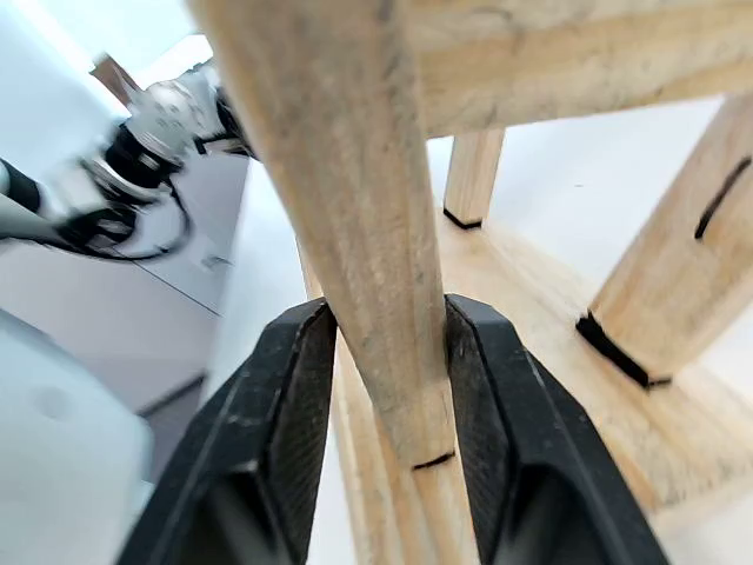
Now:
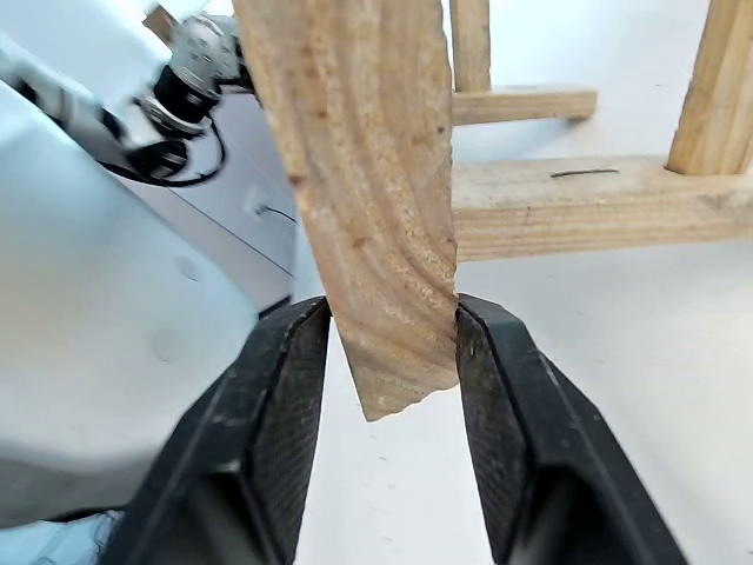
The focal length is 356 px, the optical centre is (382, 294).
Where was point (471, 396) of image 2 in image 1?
on the gripper
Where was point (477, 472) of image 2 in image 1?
on the gripper
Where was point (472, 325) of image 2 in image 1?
on the gripper
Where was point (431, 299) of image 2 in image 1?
moved
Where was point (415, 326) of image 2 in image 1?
moved
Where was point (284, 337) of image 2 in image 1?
on the gripper
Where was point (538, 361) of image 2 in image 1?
on the gripper
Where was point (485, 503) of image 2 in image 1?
on the gripper
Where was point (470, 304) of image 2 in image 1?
on the gripper
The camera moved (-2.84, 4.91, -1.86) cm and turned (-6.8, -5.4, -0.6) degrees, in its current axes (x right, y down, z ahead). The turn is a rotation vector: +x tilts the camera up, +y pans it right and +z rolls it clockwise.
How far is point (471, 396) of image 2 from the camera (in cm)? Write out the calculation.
Same point in image 1: it moves with the camera, so can't triangulate
Depth by eye: about 8.1 cm
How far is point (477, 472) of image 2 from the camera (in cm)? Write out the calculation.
Same point in image 1: it moves with the camera, so can't triangulate
Depth by eye: about 7.4 cm
